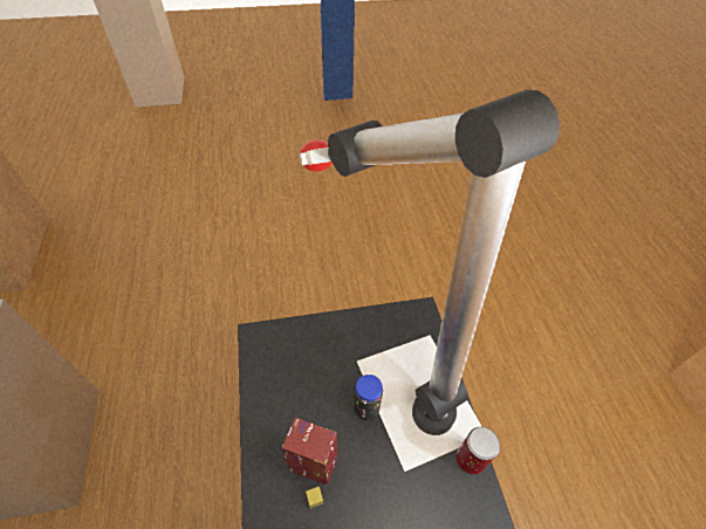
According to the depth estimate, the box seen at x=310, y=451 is 0.853 metres from the camera.
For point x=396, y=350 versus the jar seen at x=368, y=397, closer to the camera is the jar seen at x=368, y=397.
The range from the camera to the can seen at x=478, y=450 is 0.900 metres.
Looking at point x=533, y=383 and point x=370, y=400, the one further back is point x=533, y=383.
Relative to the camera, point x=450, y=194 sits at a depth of 2.746 metres.
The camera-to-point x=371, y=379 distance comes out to 0.983 metres.
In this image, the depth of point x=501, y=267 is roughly 2.397 metres.
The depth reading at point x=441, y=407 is 0.934 metres.
